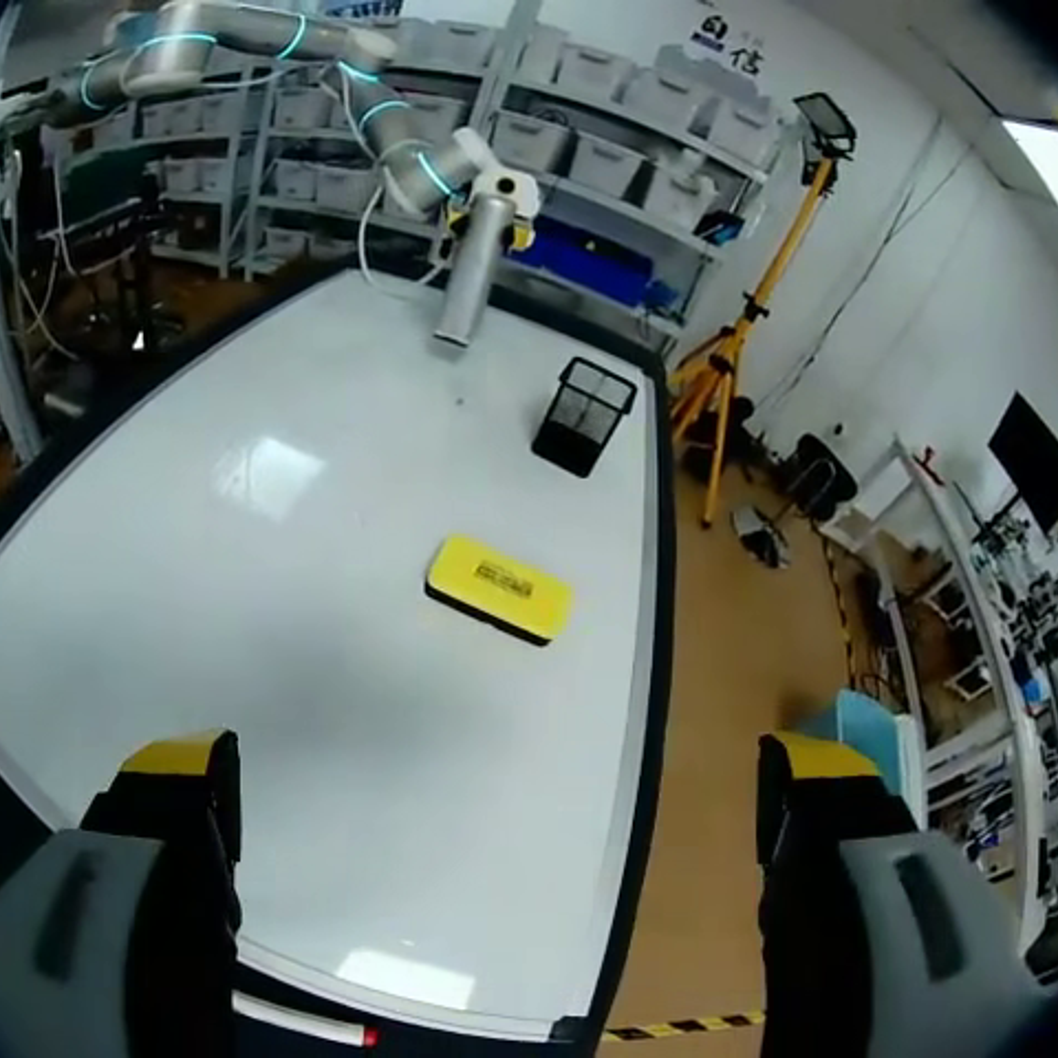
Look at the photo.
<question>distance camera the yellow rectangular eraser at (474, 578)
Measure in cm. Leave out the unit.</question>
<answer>35.1</answer>
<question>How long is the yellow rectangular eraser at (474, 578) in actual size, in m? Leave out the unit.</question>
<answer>0.110</answer>
